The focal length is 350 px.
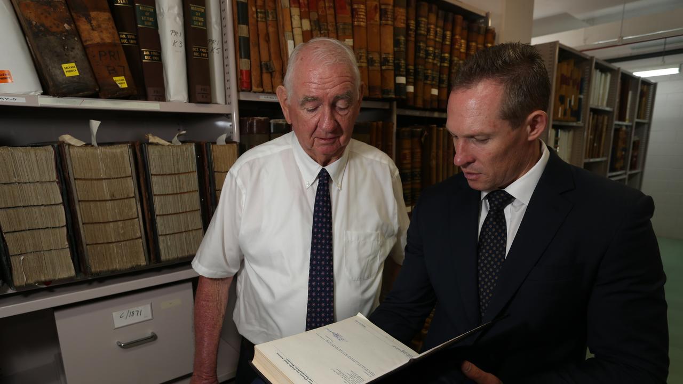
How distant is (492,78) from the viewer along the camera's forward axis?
0.81 metres

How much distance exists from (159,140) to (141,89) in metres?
0.18

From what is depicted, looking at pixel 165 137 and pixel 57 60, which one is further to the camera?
pixel 165 137

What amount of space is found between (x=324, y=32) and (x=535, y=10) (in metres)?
4.63

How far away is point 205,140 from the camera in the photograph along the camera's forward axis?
1.63 meters

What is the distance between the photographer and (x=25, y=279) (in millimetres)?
1025

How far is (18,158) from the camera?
0.99 metres

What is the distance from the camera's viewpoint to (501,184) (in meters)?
0.90

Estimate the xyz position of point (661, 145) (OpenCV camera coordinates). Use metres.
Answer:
(5.42, -0.79, 5.96)

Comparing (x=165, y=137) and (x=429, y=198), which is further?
(x=165, y=137)

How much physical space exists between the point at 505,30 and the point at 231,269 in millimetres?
2396

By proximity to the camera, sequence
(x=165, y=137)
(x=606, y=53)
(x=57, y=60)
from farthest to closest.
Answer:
(x=606, y=53), (x=165, y=137), (x=57, y=60)

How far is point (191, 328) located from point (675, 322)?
387cm

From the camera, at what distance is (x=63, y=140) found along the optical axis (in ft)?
3.65

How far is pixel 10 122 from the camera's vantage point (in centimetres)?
132

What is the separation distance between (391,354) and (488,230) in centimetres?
44

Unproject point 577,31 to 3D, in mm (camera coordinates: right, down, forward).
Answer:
(3590, -2444, 5359)

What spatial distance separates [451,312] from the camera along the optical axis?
3.09 ft

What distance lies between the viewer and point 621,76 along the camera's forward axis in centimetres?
438

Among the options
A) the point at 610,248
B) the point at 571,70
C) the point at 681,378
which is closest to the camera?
the point at 610,248

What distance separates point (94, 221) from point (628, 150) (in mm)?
5871

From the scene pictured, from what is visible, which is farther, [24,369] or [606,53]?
[606,53]

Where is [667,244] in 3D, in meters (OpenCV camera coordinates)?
(5.20, 0.83, 5.61)
